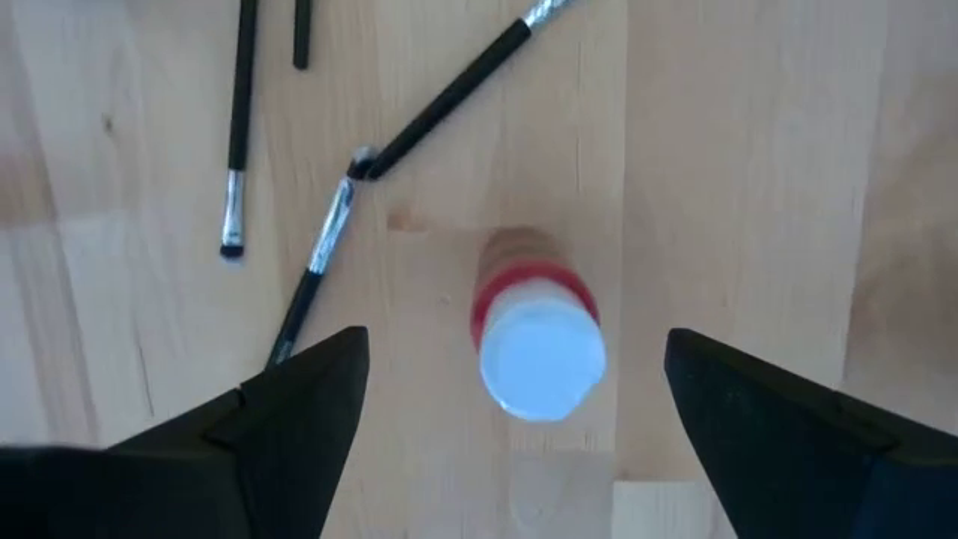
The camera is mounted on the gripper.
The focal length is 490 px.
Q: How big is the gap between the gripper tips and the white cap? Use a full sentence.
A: The white cap lies roughly 0.9 centimeters from the fingertips.
